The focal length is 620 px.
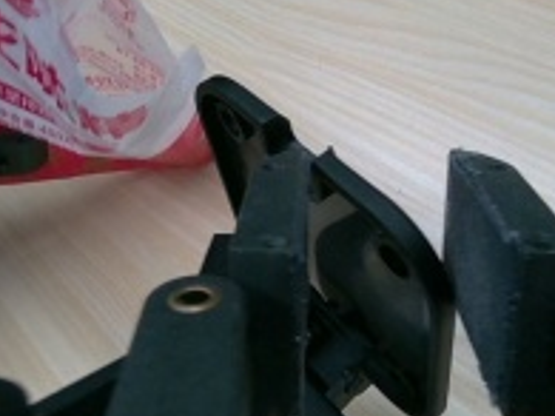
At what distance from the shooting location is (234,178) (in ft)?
0.510

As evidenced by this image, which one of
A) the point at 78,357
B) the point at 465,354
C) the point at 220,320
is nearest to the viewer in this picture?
the point at 220,320

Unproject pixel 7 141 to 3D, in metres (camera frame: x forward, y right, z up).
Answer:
(0.278, -0.117, 0.030)

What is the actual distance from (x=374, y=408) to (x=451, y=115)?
0.485ft

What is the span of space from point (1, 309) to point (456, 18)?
28.7 cm

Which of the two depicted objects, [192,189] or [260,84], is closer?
[192,189]

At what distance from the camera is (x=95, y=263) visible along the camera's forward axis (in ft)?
1.047

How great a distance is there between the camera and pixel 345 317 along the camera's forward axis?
0.151 m

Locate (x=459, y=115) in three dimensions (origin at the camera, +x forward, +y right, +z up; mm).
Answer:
(303, 92, 47)

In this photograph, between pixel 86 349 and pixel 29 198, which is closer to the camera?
pixel 86 349

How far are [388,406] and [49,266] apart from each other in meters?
0.186

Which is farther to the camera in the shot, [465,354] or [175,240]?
[175,240]

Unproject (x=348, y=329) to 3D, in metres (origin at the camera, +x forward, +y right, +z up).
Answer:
(0.156, 0.018, -0.030)

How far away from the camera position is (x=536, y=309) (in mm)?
73

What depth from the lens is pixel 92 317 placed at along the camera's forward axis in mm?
302

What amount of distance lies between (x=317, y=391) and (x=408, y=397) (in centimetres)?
3.3

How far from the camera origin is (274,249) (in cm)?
7.3

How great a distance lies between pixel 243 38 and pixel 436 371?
0.975 feet

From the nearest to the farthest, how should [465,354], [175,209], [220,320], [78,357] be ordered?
1. [220,320]
2. [465,354]
3. [78,357]
4. [175,209]

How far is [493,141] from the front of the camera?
0.949ft

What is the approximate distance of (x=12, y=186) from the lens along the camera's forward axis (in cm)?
36.8

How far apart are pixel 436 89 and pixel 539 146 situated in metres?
0.063

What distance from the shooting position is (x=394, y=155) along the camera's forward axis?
30.2cm
